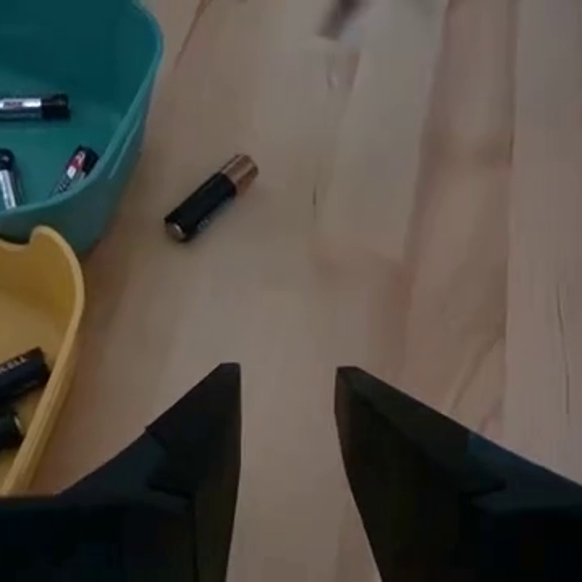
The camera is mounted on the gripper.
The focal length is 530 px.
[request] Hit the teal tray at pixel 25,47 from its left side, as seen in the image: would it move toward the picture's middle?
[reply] yes
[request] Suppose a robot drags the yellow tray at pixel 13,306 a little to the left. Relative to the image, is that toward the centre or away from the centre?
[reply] away from the centre
